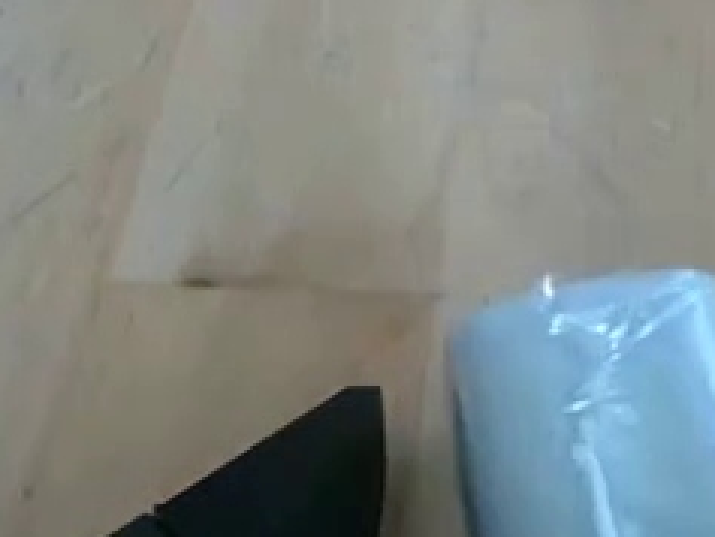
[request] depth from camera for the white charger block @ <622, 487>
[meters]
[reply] About 0.081 m
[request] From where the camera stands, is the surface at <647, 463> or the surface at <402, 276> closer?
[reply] The surface at <647, 463>
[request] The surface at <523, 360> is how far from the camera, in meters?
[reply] About 0.089 m
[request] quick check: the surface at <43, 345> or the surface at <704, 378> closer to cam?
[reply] The surface at <704, 378>
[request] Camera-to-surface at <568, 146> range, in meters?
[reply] About 0.132 m
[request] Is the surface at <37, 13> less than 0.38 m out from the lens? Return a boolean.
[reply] True
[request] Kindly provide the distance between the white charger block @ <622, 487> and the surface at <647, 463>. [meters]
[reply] About 0.003 m
